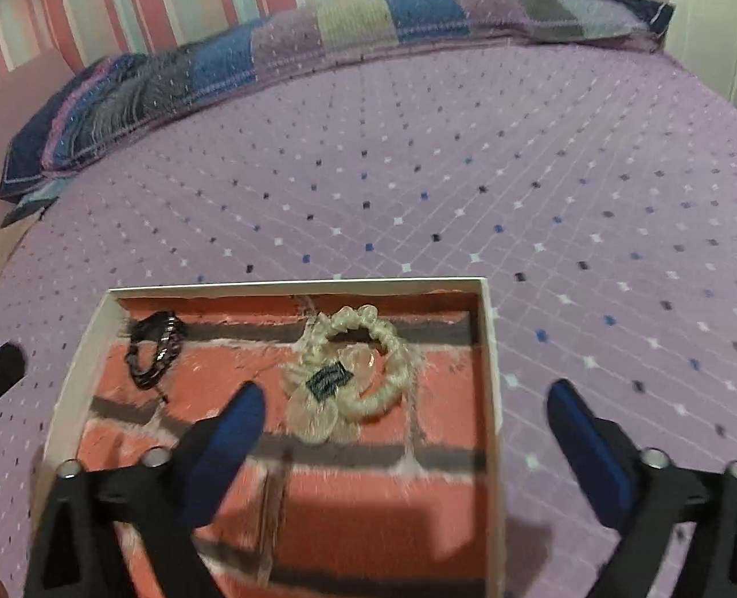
The surface at column 165, row 181 — depth? Report lengths in millimetres. Use a full sentence.
Answer: In this image, the depth of the surface at column 165, row 181 is roughly 470 millimetres.
What's the depth of the surface at column 258, row 237 in this frame? Report lengths in millimetres. Use a full sentence.
Answer: The surface at column 258, row 237 has a depth from the camera of 318 millimetres.
what is distance between the surface at column 165, row 181 and the surface at column 665, row 349
Report lengths in millimetres. Use a full sentence.
Answer: The direct distance between the surface at column 165, row 181 and the surface at column 665, row 349 works out to 636 millimetres.
